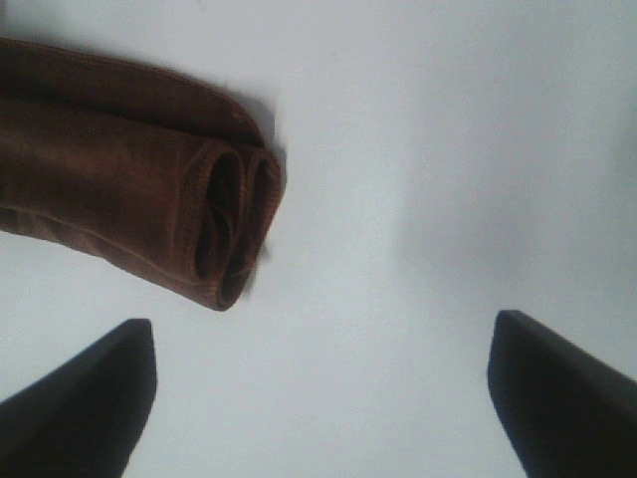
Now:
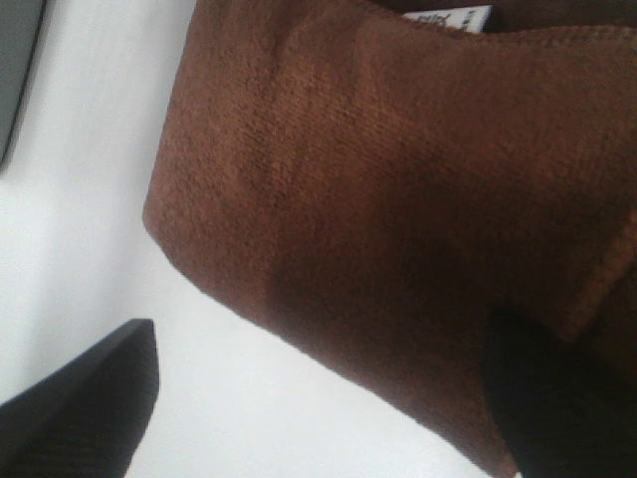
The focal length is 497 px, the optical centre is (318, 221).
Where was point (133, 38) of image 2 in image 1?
out of view
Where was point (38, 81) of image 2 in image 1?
out of view
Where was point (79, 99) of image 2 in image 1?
out of view
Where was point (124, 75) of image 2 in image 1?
out of view
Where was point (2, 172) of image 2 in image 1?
out of view
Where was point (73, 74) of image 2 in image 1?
out of view
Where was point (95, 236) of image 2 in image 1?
out of view
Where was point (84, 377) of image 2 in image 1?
on the gripper
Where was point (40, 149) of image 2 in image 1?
out of view
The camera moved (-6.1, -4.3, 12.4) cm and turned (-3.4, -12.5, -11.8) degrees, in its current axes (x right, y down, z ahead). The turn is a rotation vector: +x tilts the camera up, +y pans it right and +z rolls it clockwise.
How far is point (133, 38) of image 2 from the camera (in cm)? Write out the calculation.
In image 1: out of view, so can't triangulate
Estimated depth ≈ 24.9 cm
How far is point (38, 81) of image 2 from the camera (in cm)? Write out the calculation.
In image 1: out of view, so can't triangulate
Estimated depth ≈ 31.0 cm
